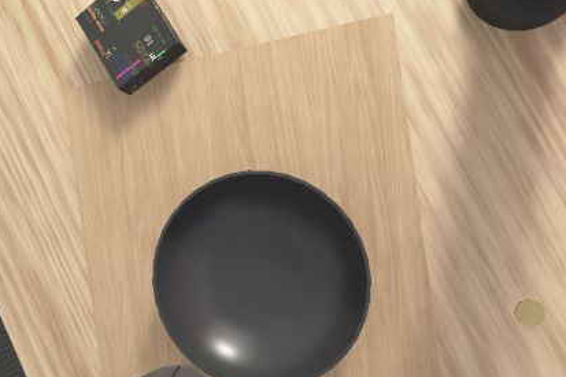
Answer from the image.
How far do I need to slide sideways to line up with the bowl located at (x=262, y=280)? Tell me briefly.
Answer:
0.049 m right, roughly.
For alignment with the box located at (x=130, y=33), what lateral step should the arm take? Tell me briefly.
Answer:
About 0.074 m left.
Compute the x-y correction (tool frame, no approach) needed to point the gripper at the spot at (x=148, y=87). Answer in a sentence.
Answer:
Adjust 0.062 m left and 0.173 m up.
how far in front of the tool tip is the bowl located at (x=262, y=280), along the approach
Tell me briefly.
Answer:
Roughly 0.236 m.
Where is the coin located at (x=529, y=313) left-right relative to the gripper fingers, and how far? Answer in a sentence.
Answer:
It comes to 0.264 m right.
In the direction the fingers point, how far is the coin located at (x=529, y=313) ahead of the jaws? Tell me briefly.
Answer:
Close to 0.182 m.
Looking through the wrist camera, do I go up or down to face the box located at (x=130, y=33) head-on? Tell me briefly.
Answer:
In the picture, up.
